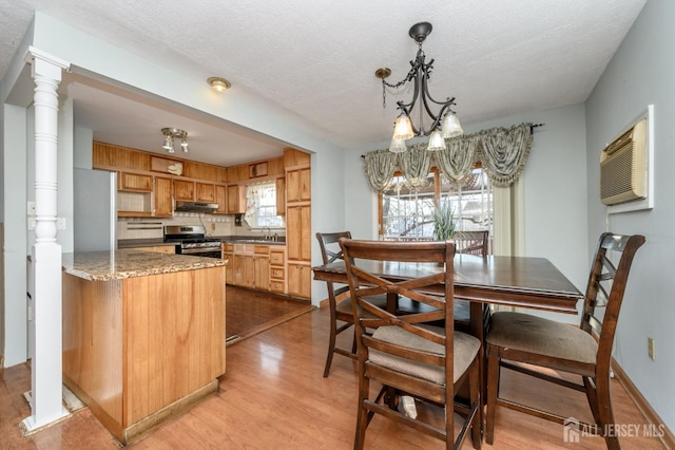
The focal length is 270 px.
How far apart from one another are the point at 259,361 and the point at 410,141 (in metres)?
3.32

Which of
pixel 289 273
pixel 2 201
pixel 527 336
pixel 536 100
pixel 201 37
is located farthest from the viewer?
pixel 289 273

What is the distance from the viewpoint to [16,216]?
86.1 inches

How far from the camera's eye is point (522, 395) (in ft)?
5.89

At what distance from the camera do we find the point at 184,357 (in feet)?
5.52

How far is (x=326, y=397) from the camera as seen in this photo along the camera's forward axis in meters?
1.79

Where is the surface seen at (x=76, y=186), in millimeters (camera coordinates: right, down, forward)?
(-2558, -377, 2623)

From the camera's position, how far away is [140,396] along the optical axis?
148cm

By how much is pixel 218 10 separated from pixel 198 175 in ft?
13.3

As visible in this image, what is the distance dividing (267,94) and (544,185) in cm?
316

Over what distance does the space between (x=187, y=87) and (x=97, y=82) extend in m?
0.64

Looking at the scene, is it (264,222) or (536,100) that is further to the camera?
(264,222)

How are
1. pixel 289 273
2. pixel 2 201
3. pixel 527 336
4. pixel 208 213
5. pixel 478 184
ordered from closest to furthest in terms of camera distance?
pixel 527 336 < pixel 2 201 < pixel 478 184 < pixel 289 273 < pixel 208 213

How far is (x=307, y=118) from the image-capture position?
10.5ft

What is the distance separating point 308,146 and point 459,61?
2.10 m

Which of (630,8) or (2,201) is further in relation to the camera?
(2,201)

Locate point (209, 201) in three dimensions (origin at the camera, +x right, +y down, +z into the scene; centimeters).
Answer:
(-255, -47, 533)

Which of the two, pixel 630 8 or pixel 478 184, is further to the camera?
pixel 478 184

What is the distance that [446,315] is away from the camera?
3.34 feet

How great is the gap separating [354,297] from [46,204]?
73.2 inches

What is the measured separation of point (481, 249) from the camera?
248 cm

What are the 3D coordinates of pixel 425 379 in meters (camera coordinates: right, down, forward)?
(0.37, 0.65, 1.13)

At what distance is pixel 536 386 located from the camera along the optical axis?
1.90 metres
